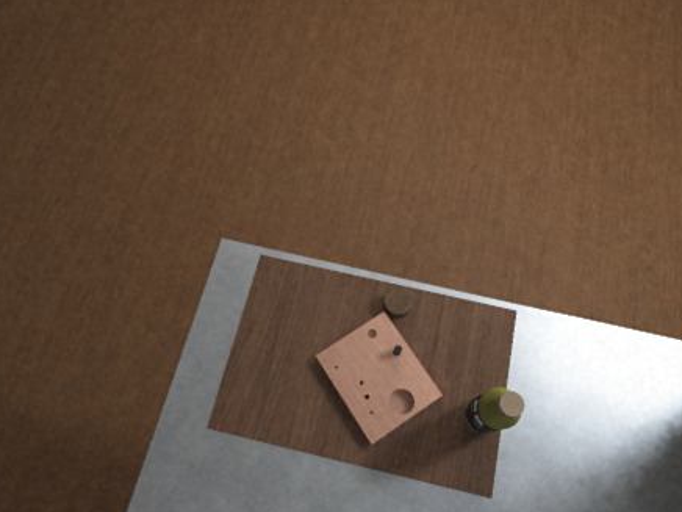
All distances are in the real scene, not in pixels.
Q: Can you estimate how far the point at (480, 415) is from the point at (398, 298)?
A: 22.4 centimeters
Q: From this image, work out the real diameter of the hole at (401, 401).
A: 3.8 centimeters
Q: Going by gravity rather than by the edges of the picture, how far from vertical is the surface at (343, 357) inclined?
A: 89°
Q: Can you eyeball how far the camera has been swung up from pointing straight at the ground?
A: 21°
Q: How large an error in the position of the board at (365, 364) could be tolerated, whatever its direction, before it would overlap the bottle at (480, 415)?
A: 3.9 centimeters
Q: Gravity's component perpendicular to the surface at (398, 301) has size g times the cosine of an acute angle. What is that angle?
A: 0°
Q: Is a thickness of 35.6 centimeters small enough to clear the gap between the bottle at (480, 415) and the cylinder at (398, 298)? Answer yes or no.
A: no
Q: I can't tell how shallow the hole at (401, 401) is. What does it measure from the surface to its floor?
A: 1.5 centimeters
